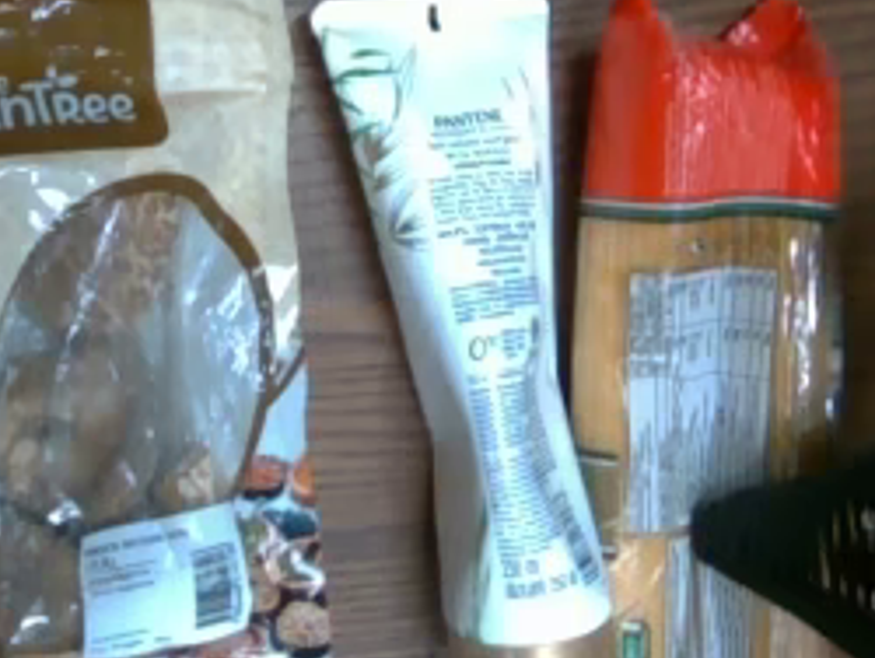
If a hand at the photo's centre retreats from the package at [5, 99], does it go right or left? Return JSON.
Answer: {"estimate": "right"}
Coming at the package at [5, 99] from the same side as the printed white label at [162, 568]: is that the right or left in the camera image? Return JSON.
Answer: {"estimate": "right"}
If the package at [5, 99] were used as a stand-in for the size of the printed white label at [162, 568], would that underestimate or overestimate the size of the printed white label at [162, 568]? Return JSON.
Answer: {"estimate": "overestimate"}
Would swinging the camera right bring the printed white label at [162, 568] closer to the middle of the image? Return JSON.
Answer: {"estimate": "no"}
